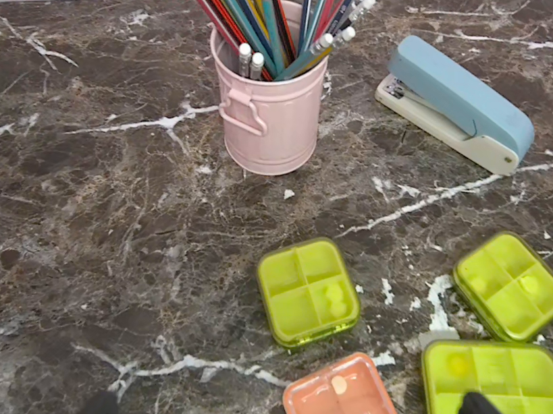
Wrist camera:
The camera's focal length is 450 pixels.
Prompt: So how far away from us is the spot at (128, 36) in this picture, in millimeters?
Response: 516 millimeters

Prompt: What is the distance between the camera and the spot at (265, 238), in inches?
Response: 15.5 inches

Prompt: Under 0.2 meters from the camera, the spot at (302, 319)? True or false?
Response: False

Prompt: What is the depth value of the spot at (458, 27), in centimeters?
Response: 53.0 centimeters

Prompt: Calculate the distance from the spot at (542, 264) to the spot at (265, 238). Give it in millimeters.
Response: 225 millimeters

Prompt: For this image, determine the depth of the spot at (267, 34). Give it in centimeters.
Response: 36.0 centimeters

